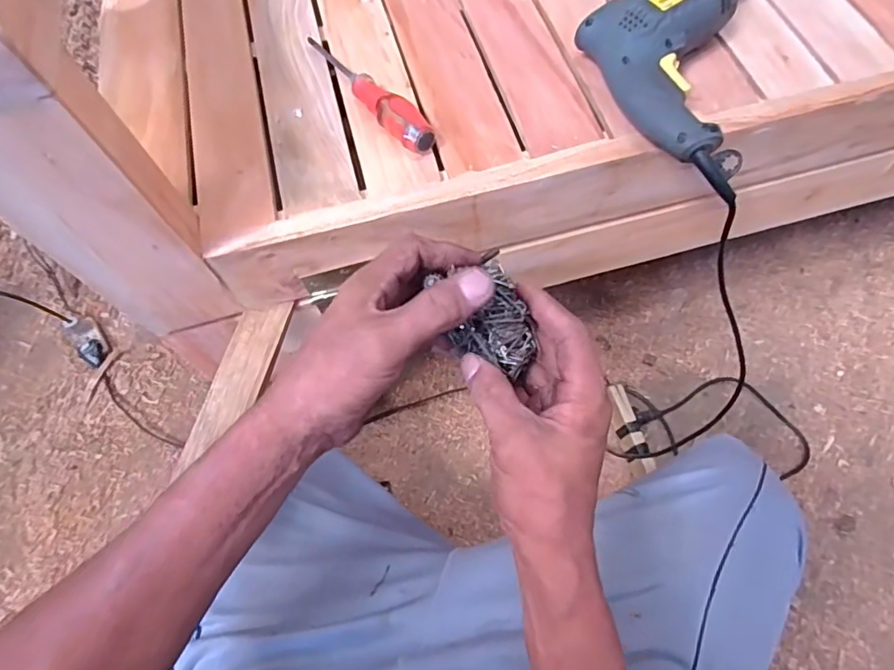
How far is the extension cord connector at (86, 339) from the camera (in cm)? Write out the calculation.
Edge pixels: (75, 318), (101, 364)
Real span across the view ≈ 9.5 cm
Span in the image = √((101 - 75)² + (364 - 318)²) = 53 px
Focal length ≈ 540 px
Depth = focal length × real span / span in the image = 540 × 9.5 / 53 = 96.8 cm
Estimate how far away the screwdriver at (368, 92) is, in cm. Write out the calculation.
Edge pixels: (309, 37), (426, 153)
Real span across the view ≈ 16.7 cm
Span in the image = √((426 - 309)² + (153 - 37)²) = 165 px
Depth = focal length × real span / span in the image = 540 × 16.7 / 165 = 54.7 cm
